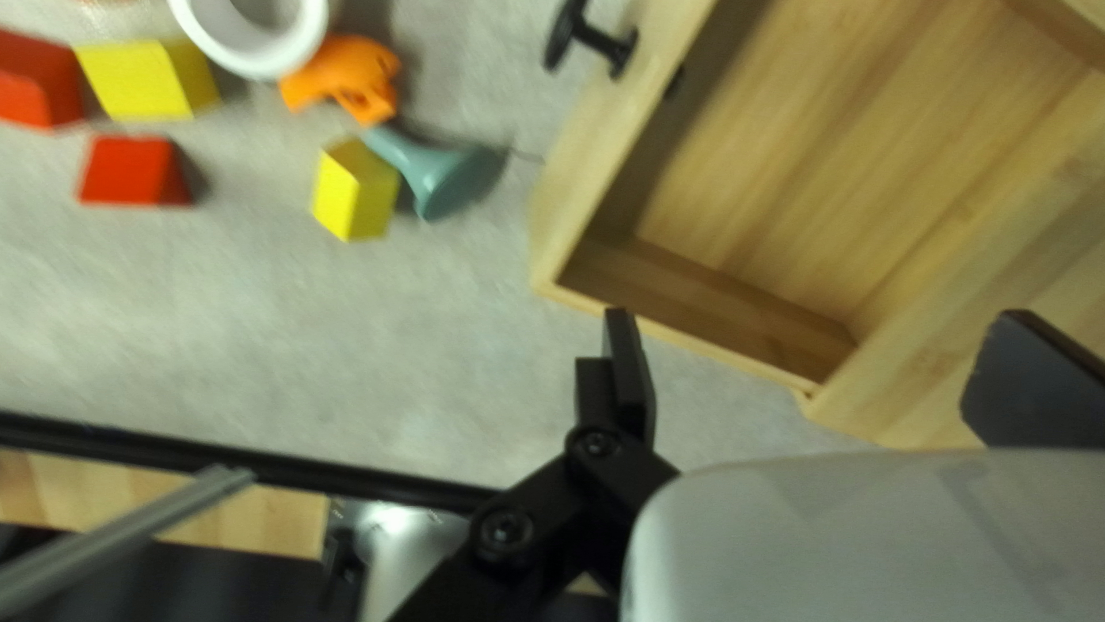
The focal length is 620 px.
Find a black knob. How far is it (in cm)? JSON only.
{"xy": [570, 29], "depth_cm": 20.4}
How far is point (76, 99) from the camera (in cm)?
31.2
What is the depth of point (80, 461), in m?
0.503
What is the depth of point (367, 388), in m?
0.464
